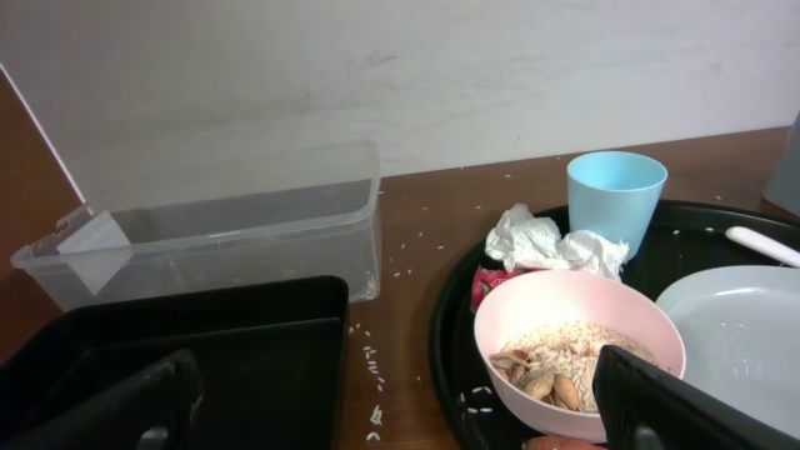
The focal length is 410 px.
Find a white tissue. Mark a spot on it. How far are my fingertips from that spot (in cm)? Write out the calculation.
Where the fingertips would meet: at (397, 369), depth ≈ 9.5 cm
White tissue: at (526, 244), depth ≈ 37.9 cm
Ahead = object depth − fingertip depth = 37.9 − 9.5 = 28.4 cm
Right of the fingertips ≈ 11.8 cm
Down from the fingertips ≈ -1.7 cm
Total distance = √(ahead² + right² + down²) = √(28.4² + 11.8² + (-1.7)²) = 30.8 cm
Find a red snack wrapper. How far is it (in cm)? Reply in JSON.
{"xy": [484, 275], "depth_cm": 36.2}
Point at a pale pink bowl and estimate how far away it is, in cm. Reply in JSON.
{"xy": [548, 298], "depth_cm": 30.0}
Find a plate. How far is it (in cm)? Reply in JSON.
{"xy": [731, 305], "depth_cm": 30.6}
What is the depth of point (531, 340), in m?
0.28
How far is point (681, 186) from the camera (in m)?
0.48
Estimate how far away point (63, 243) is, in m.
0.39
